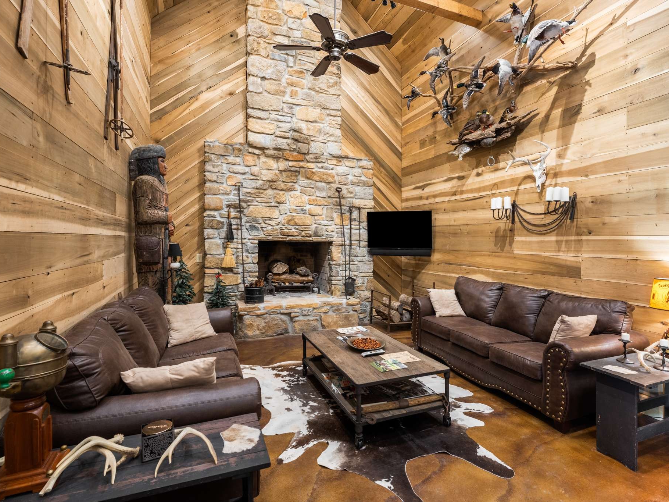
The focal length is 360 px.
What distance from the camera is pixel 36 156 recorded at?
1.76m

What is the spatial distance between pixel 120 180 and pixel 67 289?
59.5 inches

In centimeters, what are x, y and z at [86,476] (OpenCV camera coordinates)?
(-87, 79, 131)

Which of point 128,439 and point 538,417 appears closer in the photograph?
point 128,439

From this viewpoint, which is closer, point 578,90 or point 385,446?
point 385,446

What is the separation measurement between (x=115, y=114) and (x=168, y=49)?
2.52 m

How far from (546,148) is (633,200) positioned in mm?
1007

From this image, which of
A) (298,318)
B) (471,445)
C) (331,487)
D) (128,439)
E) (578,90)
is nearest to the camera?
(128,439)

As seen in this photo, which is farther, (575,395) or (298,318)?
(298,318)

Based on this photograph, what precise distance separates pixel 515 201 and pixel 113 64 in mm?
4004

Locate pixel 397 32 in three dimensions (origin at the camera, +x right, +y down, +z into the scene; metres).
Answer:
(1.02, -3.49, 5.79)

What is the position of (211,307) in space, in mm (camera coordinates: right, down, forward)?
(-1637, 754, 4919)

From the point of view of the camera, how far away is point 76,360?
154 centimetres

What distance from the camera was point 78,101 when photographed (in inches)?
91.4

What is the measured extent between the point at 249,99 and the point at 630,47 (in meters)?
4.32

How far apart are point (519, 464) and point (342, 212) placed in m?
4.10

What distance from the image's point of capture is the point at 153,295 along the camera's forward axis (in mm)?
3145

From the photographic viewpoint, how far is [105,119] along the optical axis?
2.88 m

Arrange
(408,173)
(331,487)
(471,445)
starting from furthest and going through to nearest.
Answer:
1. (408,173)
2. (471,445)
3. (331,487)

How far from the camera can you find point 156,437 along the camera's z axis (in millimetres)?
1391

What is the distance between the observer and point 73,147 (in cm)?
222

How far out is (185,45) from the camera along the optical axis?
16.7 feet

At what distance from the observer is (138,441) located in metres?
1.51
